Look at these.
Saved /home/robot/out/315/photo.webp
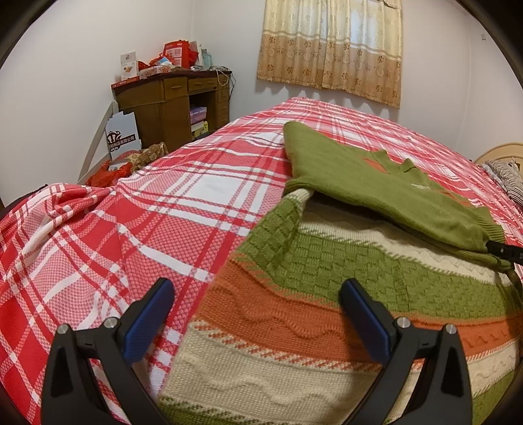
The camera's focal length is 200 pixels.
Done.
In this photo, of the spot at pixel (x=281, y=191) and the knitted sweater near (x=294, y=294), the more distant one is the spot at pixel (x=281, y=191).
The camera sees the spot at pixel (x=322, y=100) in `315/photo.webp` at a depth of 1.548 meters.
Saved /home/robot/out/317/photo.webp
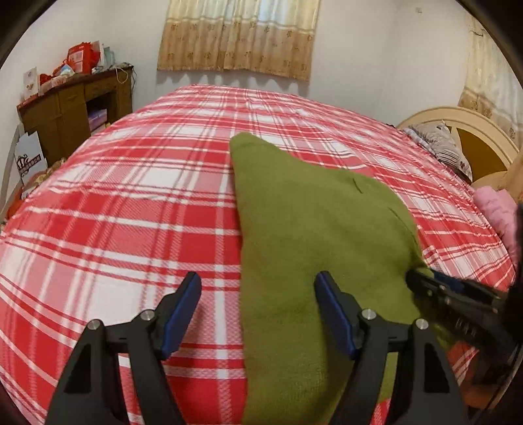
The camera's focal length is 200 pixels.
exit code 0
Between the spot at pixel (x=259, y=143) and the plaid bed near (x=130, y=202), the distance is 0.174 meters.
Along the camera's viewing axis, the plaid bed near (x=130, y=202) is 0.178 meters out.
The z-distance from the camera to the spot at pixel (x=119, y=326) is 0.063 meters.
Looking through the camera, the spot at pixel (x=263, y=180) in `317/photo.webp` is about 0.182 meters away.
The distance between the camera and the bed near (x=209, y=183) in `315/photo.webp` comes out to 0.171 meters.
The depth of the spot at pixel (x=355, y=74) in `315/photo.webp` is 1.231 meters.
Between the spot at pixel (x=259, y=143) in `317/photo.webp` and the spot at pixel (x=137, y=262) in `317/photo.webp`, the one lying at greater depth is the spot at pixel (x=259, y=143) in `317/photo.webp`.
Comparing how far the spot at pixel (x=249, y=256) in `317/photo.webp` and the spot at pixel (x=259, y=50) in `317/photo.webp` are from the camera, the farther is the spot at pixel (x=259, y=50) in `317/photo.webp`.
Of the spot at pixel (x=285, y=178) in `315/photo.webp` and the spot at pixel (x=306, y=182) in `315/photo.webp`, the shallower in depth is the spot at pixel (x=306, y=182) in `315/photo.webp`.
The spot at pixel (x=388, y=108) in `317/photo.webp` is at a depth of 1.395 meters.
